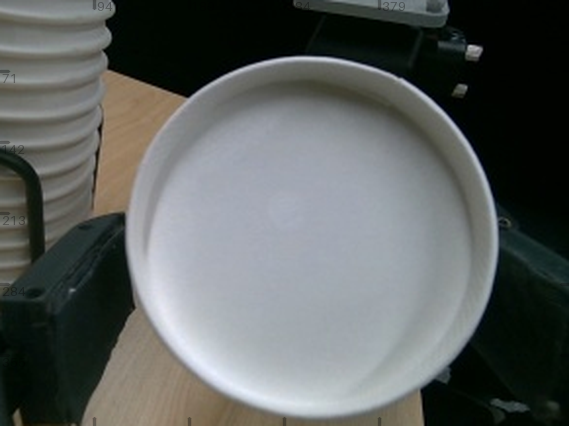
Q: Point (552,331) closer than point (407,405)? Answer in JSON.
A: {"estimate": true}
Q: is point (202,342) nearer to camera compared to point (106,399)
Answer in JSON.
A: {"estimate": true}
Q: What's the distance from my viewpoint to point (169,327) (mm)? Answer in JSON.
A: {"estimate_mm": 76}
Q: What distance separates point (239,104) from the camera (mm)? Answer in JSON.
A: {"estimate_mm": 80}
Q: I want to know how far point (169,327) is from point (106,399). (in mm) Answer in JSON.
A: {"estimate_mm": 176}
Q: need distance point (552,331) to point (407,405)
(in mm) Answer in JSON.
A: {"estimate_mm": 230}
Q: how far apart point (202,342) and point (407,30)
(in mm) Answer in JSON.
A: {"estimate_mm": 133}
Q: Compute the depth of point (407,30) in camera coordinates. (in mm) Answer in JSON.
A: {"estimate_mm": 156}
